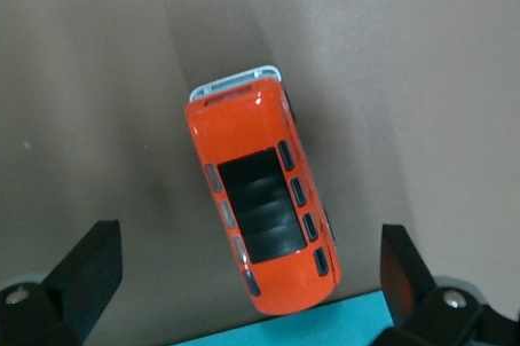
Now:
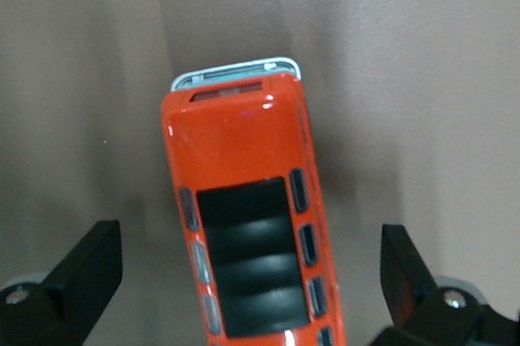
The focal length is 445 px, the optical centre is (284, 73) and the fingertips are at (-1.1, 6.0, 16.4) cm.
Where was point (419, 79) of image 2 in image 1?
[372, 70]
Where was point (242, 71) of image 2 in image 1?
[238, 80]
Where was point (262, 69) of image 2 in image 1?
[253, 76]
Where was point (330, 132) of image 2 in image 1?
[310, 114]
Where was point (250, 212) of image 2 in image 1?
[255, 174]
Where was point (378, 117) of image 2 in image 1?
[345, 101]
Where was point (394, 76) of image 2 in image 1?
[354, 70]
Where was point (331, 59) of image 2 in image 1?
[303, 62]
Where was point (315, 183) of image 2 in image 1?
[299, 150]
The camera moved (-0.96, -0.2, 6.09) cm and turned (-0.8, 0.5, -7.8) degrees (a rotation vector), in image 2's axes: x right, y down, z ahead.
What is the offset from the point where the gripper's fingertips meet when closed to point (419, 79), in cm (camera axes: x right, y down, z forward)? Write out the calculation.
Match in image 1: (372, 70)
Lens distortion: small
With the camera's turn undone = (372, 70) rotated by (0.8, -0.5, 7.8) degrees = (368, 76)
Shift in x = 368 − 419 = -51 px
Pixels from centre = 368 − 284 = 84 px
Depth = (focal length × move right − pixels from centre × move ahead) ÷ shift = (445 × (-0.96) − 84 × 6.09) ÷ (-51) = (-427.2 − 511.56) ÷ (-51) = -938.76 ÷ (-51) = 18.4 cm
Right of the camera = (x − centre x) × depth ÷ focal length = (419 − 284) × 18.4 ÷ 445 = 5.6 cm
Down from the camera = (y − centre y) × depth ÷ focal length = (79 − 73) × 18.4 ÷ 445 = 0.2 cm
From the fingertips = (right, down, depth) − fingertips = (5.6, 0.2, 18.4) − (-1.1, 6.0, 16.4) = (6.7, -5.8, 2.0) cm
Between the fingers? no
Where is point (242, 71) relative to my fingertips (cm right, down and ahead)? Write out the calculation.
Match in image 1: (238, 80)
Lens distortion: small
With the camera's turn undone = (238, 80) rotated by (0.8, -0.5, 7.8) degrees = (234, 67)
Shift in x = 234 − 242 = -8 px, too small to triangulate
Depth ≈ 16.6 cm
Right of the camera = (x − centre x) × depth ÷ focal length = (242 − 284) × 16.6 ÷ 445 = -1.6 cm
Down from the camera = (y − centre y) × depth ÷ focal length = (71 − 73) × 16.6 ÷ 445 = -0.1 cm
From the fingertips = (right, down, depth) − fingertips = (-1.6, -0.1, 16.6) − (-1.1, 6.0, 16.4) = (-0.5, -6.1, 0.2) cm
Between the fingers? no
